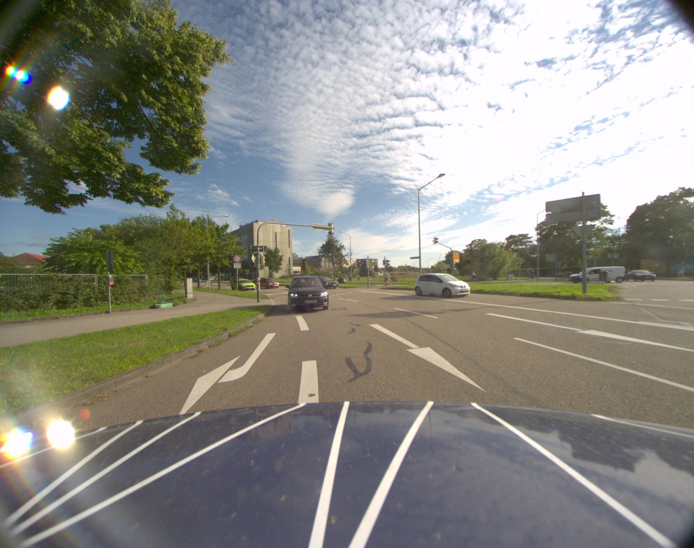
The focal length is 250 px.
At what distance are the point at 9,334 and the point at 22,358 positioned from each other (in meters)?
4.03

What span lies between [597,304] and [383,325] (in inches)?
387

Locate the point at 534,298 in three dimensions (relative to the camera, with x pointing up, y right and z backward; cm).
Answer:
(-130, 991, -1302)

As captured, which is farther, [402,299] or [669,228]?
[669,228]

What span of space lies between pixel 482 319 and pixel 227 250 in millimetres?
27952

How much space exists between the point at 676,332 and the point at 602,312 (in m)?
3.10

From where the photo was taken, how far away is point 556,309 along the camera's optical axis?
9.87m

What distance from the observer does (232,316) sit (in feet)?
33.9

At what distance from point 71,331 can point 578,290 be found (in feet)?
77.6

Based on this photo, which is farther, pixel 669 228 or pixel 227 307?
pixel 669 228

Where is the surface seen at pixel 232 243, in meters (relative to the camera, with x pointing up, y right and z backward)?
(3.45, -13.00, -28.33)

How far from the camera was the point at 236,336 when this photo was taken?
7274mm

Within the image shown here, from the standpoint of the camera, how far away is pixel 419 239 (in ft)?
78.9

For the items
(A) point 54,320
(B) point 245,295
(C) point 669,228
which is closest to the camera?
(A) point 54,320

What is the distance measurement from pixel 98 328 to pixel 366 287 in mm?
22521

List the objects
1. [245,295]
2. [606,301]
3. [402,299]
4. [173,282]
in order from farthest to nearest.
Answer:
[173,282] > [245,295] > [402,299] > [606,301]

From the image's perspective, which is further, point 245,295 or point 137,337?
point 245,295

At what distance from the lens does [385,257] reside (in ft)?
95.4

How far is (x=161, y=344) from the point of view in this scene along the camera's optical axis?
20.4 ft

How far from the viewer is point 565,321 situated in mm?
7724

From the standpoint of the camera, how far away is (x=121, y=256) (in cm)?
1780

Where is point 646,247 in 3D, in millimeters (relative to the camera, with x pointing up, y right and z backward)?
(5082, 57021, -47044)

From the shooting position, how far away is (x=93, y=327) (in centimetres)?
864
